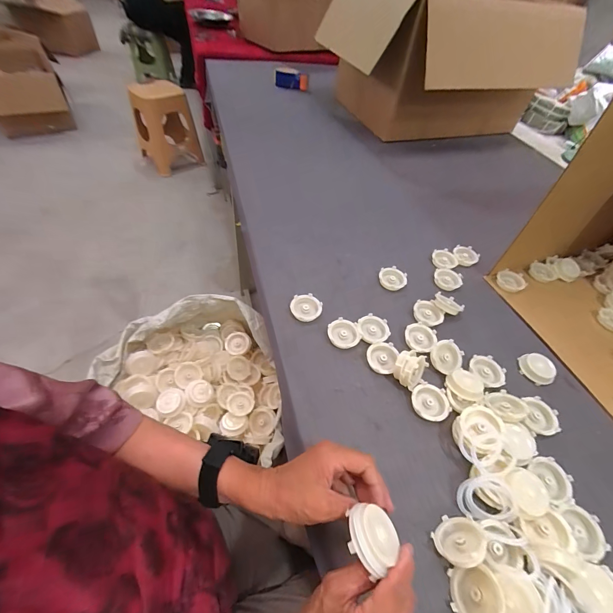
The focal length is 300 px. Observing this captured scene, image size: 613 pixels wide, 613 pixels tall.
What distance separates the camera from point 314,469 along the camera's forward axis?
31.4 centimetres

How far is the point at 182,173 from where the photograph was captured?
2.263 meters

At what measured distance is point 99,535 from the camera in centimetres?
20.4

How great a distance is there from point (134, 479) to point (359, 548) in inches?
8.34

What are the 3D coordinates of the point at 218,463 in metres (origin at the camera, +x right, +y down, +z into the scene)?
(-0.094, 0.169, 0.324)

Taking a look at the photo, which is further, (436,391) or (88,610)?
(436,391)

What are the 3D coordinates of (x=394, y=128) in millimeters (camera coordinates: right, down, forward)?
(325, -655, 1111)

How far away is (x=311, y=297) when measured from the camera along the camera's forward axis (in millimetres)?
587

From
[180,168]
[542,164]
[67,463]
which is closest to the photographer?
[67,463]

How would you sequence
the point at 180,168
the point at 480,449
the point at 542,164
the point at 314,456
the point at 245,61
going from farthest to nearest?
1. the point at 180,168
2. the point at 245,61
3. the point at 542,164
4. the point at 480,449
5. the point at 314,456

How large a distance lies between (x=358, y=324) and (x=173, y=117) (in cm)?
208.0

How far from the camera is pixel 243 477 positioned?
0.320m

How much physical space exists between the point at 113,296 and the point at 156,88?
1316 mm

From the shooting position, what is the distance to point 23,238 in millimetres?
1592

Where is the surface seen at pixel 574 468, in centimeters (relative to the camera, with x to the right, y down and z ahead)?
(44.9, 27.2, 50.4)

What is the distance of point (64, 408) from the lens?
276mm

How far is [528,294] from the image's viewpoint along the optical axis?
652 millimetres

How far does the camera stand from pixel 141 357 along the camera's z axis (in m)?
0.636

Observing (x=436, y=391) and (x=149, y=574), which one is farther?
(x=436, y=391)

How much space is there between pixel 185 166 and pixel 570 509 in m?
2.605

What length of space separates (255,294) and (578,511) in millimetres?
1277

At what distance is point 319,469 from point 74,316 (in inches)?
64.18

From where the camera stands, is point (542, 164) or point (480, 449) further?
point (542, 164)
